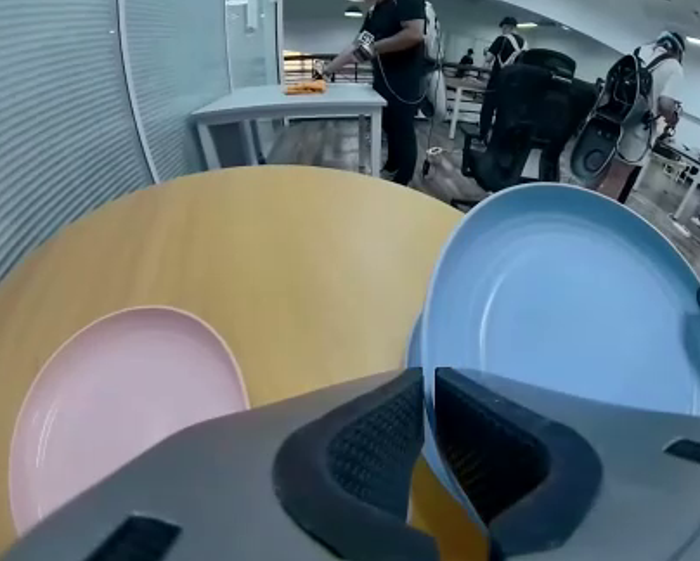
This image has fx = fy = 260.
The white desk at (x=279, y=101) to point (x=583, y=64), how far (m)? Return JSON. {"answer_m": 6.72}
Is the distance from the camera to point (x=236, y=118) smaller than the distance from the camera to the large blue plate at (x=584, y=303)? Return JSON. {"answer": false}
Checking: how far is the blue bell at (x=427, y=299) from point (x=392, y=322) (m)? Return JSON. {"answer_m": null}
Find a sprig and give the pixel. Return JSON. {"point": null}
